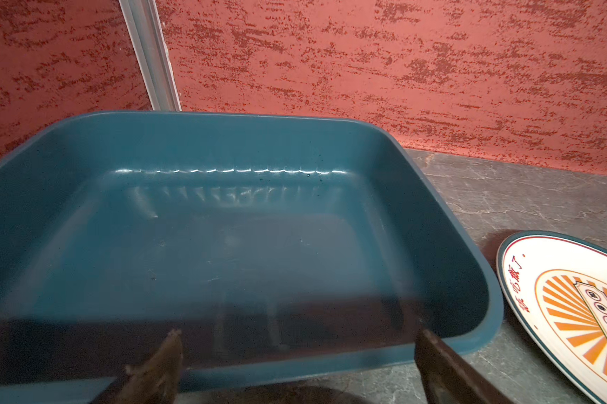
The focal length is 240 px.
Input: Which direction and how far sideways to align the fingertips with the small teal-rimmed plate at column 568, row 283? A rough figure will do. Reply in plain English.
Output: Roughly 27 cm to the right for the small teal-rimmed plate.
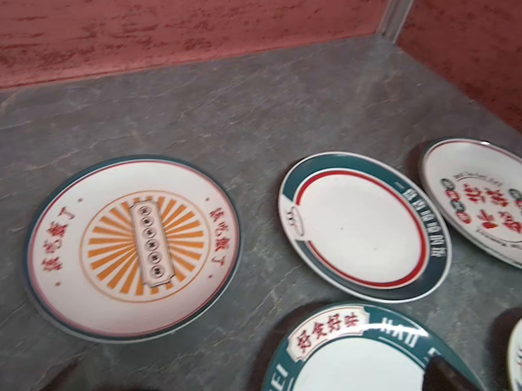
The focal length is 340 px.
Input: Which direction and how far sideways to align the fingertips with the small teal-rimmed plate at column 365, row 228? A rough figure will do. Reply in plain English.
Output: Roughly 12 cm to the right for the small teal-rimmed plate at column 365, row 228.
